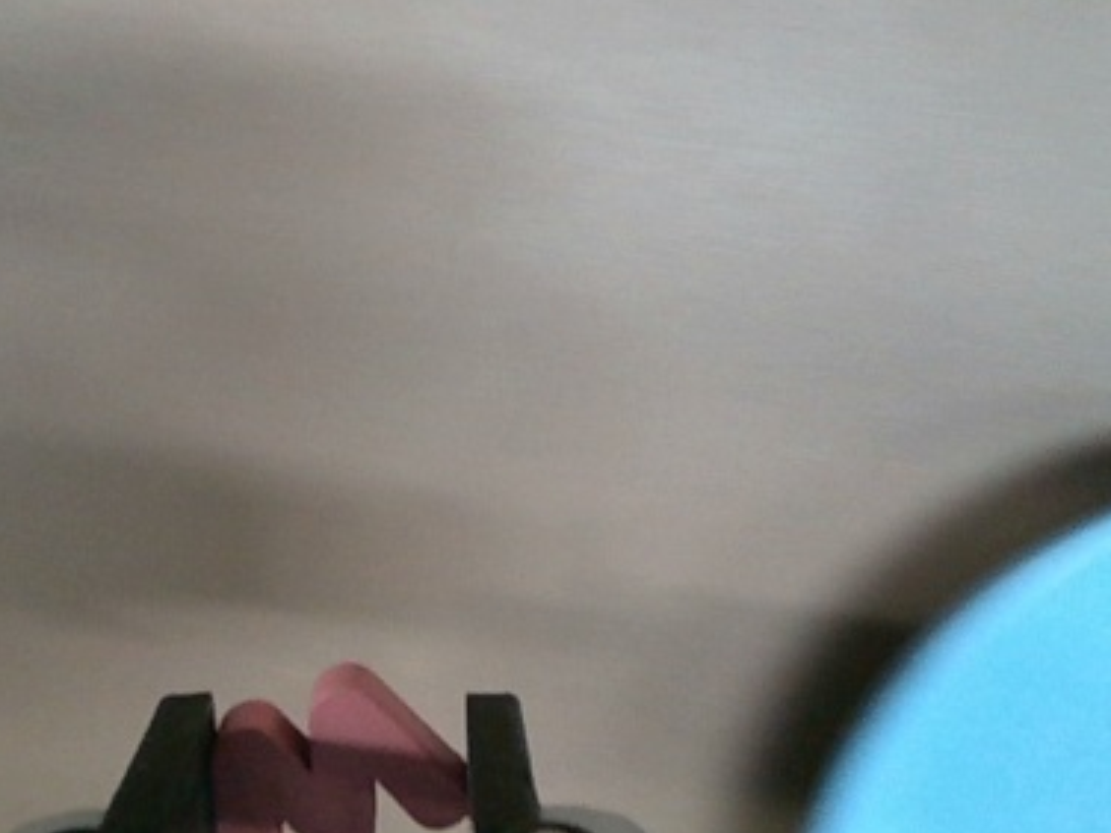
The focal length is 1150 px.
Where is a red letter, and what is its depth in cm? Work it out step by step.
Position in the image: (326, 775)
Edges: (217, 812), (433, 731)
Size in the image = √((433 − 217)² + (812 − 731)²) = 231 px
Physical size ≈ 2.9 cm
Distance from the camera = focal length × physical size / size in the image = 1150 × 2.9 / 231 = 14.4 cm
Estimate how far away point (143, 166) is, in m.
0.216
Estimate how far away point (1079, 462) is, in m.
0.228
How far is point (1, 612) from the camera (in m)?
0.231
